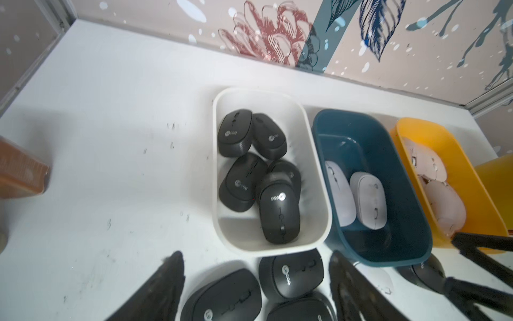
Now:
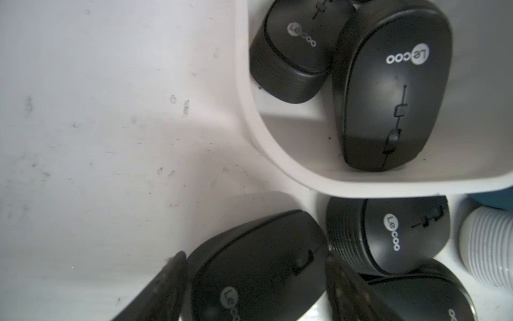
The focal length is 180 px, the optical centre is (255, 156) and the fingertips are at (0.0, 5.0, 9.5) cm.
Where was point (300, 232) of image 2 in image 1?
[243, 280]
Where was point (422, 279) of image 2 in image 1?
[305, 301]
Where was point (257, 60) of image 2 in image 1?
[222, 194]
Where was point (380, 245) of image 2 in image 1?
[283, 283]
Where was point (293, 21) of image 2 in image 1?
[237, 179]
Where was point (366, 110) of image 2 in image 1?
[268, 217]
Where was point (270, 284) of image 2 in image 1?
[228, 308]
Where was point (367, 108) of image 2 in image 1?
[268, 216]
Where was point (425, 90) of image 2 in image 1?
[288, 208]
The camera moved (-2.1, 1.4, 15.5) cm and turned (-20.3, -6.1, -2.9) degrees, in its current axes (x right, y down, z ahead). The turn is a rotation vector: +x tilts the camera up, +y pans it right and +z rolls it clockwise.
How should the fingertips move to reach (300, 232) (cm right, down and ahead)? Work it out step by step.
Same point in image 1: (243, 280)
Lens distortion: small
Without the rotation = (243, 280) rotated by (20.3, 6.1, 2.9) degrees = (259, 201)
Parallax in x = 259 − 300 = -41 px
Pixels from centre = 259 − 255 = 4 px
Depth = (focal length × move right − pixels from centre × move ahead) ÷ parallax = (180 × (-2.1) − 4 × 15.5) ÷ (-41) = (-378 − 62) ÷ (-41) = -440 ÷ (-41) = 10.7 cm
Right of the camera ≈ 2.7 cm
Down from the camera ≈ 4.2 cm
From the fingertips = (right, down, depth) − fingertips = (2.7, 4.2, 10.7) − (0.0, 5.0, 9.5) = (2.7, -0.8, 1.2) cm
Between the fingers? maybe
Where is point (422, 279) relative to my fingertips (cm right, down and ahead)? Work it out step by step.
Same point in image 1: (305, 301)
Lens distortion: small
Without the rotation = (305, 301) rotated by (20.3, 6.1, 2.9) degrees = (310, 221)
Parallax in x = 310 − 422 = -112 px
Pixels from centre = 310 − 255 = 55 px
Depth = (focal length × move right − pixels from centre × move ahead) ÷ parallax = (180 × (-2.1) − 55 × 15.5) ÷ (-112) = (-378 − 852.5) ÷ (-112) = -1230.5 ÷ (-112) = 11.0 cm
Right of the camera ≈ 10.2 cm
Down from the camera ≈ 7.0 cm
From the fingertips = (right, down, depth) − fingertips = (10.2, 7.0, 11.0) − (0.0, 5.0, 9.5) = (10.2, 2.0, 1.5) cm
Between the fingers? no
